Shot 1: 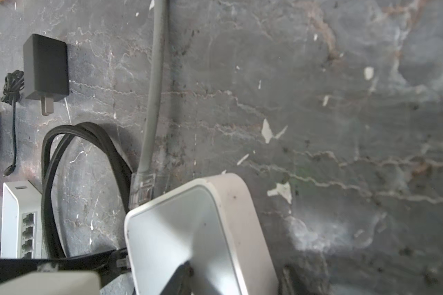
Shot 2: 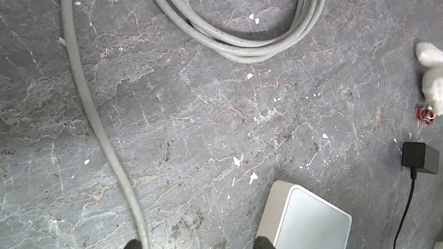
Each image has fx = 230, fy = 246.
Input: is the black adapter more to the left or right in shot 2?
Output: right
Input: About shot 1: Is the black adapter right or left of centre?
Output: left
